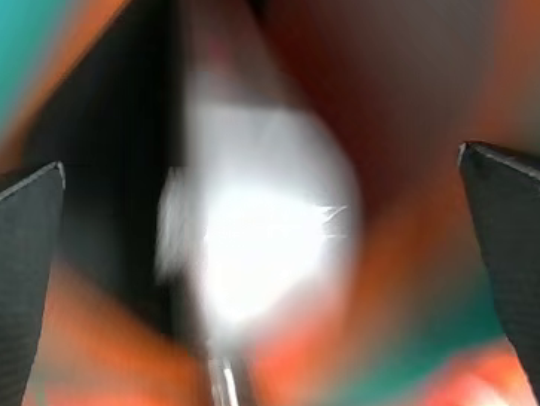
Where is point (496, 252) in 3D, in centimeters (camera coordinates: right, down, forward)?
(3.5, 0.7, 9.7)

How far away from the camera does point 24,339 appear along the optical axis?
0.242 feet

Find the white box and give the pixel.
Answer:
(253, 203)

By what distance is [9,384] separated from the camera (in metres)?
0.063

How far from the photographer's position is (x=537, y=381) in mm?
89

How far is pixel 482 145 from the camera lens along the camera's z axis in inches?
3.98

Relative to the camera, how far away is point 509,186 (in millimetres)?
92

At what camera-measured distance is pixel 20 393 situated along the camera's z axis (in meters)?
0.064

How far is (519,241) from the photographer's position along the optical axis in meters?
0.091

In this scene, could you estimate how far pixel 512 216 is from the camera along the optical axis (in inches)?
3.63
